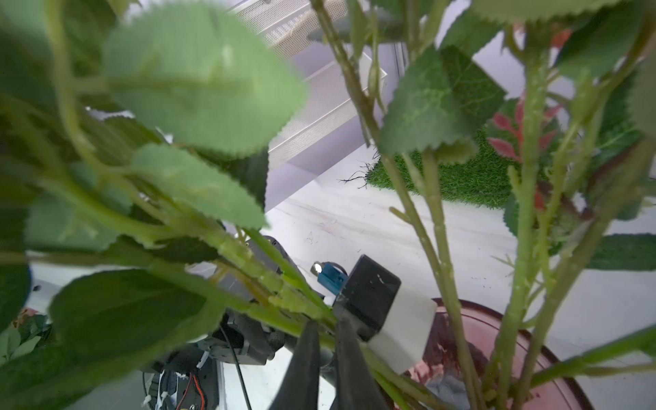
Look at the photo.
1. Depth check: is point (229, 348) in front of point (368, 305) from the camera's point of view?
No.
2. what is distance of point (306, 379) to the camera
0.065 m.
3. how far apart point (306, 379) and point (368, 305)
0.058 m.
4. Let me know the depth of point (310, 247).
0.517 m.
